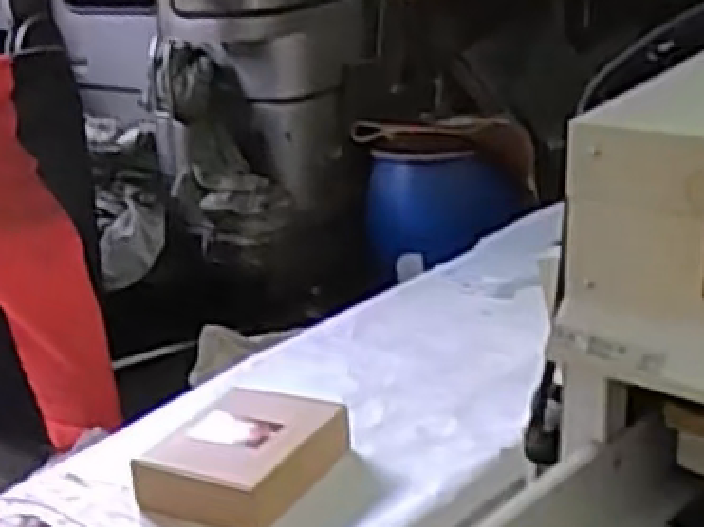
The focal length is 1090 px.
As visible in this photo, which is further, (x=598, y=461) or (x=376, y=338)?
(x=376, y=338)

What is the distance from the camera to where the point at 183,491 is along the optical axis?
1.465 m

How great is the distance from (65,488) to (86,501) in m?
0.074

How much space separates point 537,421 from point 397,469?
337 mm

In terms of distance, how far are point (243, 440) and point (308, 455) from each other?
3.62 inches

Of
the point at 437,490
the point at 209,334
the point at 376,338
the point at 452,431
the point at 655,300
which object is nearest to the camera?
the point at 655,300

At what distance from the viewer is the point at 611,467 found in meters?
1.239

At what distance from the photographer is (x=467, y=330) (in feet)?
6.993

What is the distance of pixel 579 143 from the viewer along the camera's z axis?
115.4 cm

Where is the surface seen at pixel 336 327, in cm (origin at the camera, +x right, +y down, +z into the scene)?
(-3.2, 12.4, 215.7)

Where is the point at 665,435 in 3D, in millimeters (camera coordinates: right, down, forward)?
(340, 189, 1271)

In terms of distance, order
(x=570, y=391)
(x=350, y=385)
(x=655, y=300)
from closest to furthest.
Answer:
(x=655, y=300) < (x=570, y=391) < (x=350, y=385)

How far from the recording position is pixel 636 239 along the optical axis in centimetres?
112.8

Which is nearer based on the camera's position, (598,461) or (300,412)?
(598,461)

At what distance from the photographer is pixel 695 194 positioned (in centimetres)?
108.7

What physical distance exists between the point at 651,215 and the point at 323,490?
0.634 meters

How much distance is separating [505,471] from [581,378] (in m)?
0.320

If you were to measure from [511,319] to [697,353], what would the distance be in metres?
1.042

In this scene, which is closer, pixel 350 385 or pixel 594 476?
pixel 594 476

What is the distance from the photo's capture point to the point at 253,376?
1.924 m

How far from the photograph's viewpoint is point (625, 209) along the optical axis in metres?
1.131

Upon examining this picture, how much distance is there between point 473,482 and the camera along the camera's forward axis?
1.495 m

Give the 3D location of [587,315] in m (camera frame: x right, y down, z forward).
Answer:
(0.237, 0.053, 1.167)
